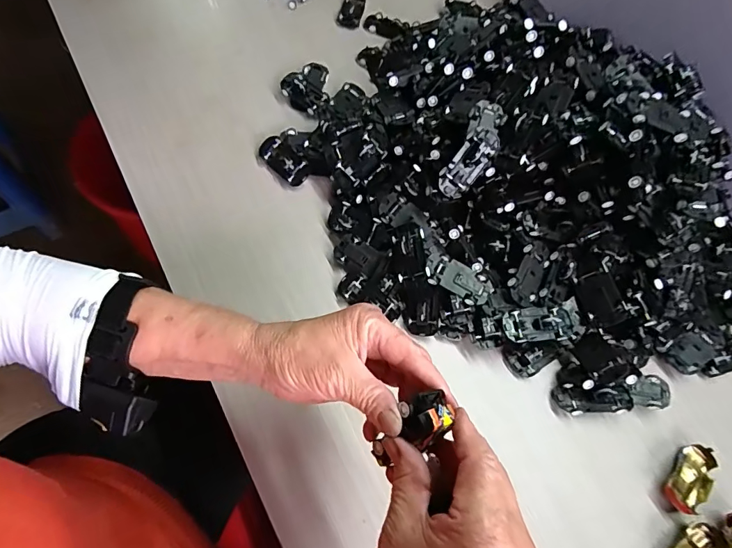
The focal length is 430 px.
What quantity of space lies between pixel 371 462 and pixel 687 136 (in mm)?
375

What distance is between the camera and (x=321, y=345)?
0.268 metres

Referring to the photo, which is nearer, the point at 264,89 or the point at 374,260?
the point at 374,260

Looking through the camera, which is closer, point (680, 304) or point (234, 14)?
point (680, 304)

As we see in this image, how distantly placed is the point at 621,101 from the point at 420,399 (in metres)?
0.332

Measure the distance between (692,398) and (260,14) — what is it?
0.658m

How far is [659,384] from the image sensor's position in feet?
1.374

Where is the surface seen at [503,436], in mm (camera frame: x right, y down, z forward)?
(123, 150, 400)

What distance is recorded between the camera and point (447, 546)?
0.634 feet

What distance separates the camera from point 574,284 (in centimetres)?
42.7

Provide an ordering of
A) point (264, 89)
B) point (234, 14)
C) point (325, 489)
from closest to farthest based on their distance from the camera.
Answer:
point (325, 489), point (264, 89), point (234, 14)

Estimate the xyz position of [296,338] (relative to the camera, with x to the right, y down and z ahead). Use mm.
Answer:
(-45, 41, 270)

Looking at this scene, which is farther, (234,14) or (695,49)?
(695,49)

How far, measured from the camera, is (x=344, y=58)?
1.858 feet

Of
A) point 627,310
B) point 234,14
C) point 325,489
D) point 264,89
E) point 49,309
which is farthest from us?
point 234,14

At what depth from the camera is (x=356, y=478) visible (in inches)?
13.85

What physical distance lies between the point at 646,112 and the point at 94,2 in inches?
25.44

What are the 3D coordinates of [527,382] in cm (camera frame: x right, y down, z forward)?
(14.9, 10.3, 41.7)

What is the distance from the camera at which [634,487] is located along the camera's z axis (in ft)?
1.285

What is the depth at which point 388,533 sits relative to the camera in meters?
0.219

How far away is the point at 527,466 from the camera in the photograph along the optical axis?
390 mm

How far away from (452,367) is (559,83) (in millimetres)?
285

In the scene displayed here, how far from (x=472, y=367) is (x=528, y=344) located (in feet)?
0.179
